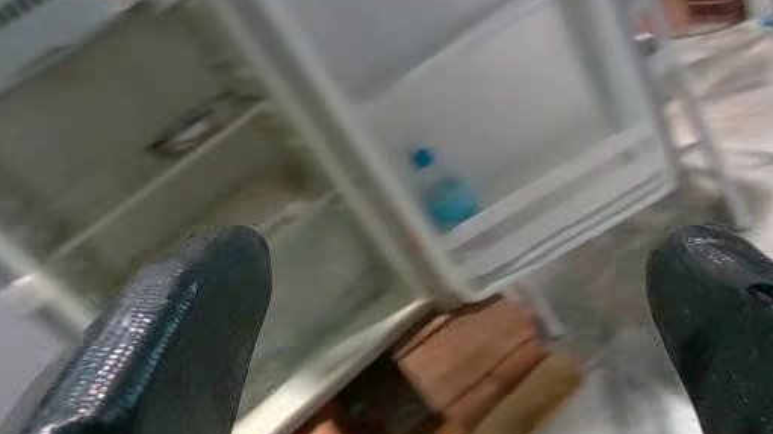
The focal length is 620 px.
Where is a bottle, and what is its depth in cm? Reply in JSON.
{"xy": [450, 198], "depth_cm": 87.1}
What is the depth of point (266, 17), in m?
0.683
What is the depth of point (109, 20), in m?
0.821
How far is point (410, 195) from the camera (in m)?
0.842
